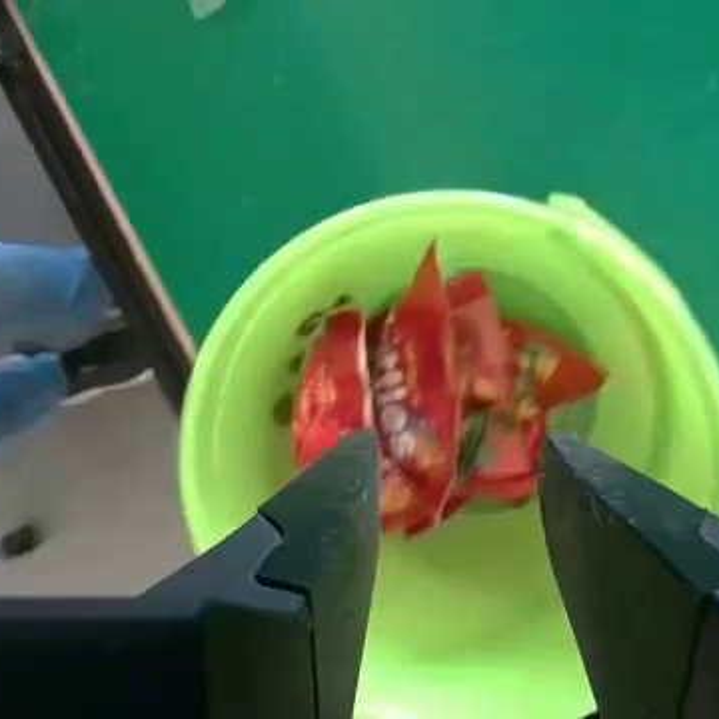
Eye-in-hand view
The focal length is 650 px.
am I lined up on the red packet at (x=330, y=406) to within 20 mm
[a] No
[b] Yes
a
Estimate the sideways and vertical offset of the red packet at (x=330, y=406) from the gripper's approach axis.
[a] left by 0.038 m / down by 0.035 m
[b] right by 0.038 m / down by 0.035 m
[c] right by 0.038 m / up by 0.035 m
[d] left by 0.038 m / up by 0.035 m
a
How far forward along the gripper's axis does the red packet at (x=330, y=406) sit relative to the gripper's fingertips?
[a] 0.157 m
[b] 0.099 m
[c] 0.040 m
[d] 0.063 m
b
